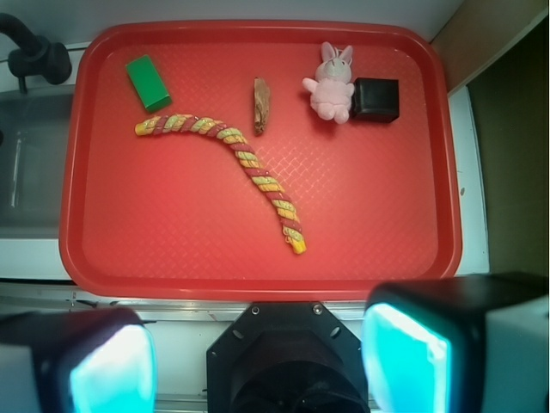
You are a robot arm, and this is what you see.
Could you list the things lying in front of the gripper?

There is a green block, a twisted multicoloured stick, a small brown piece, a pink bunny toy and a black block on a red tray.

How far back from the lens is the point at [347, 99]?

27.9 cm

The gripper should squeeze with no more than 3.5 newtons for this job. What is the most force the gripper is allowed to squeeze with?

3.5 newtons

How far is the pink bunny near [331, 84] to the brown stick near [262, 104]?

7.2 cm

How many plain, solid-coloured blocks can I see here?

Two blocks

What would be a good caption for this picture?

A robot gripper hovers over a red tray holding a few small toys and objects.

